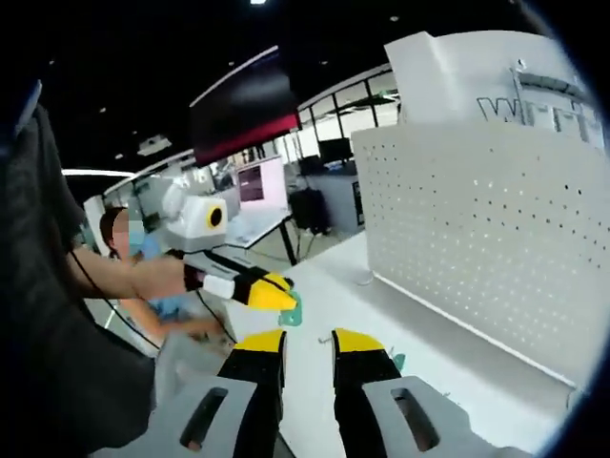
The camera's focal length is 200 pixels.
**Camera-to-green hook at [294, 310] range? [centimetres]**
Roughly 20.4 cm.

**What's the z-distance of pixel [293, 152] from the camera? [centimetres]**
Roughly 564.6 cm.

**What's the depth of pixel [315, 148] in this frame? [centimetres]**
Roughly 524.2 cm.

**How far away does pixel [455, 278] sit from the point where this was shot? [centimetres]**
Roughly 29.7 cm.

**Pixel [414, 135] vs pixel [256, 83], which is nearer the lens?**
Pixel [414, 135].

**How far is it from the green hook at [294, 310] over to pixel [414, 135]? [centimetres]**
Roughly 31.8 cm.

**Please report the distance between the lens and pixel [285, 77]. [centimetres]**
Roughly 49.6 cm.

